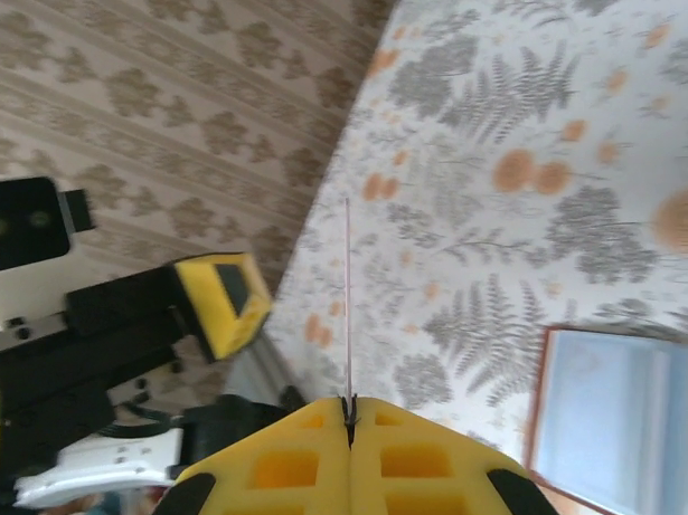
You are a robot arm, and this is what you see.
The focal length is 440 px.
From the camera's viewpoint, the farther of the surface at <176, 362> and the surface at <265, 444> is the surface at <176, 362>.
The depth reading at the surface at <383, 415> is 8.2 centimetres.
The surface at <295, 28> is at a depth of 66.8 centimetres.
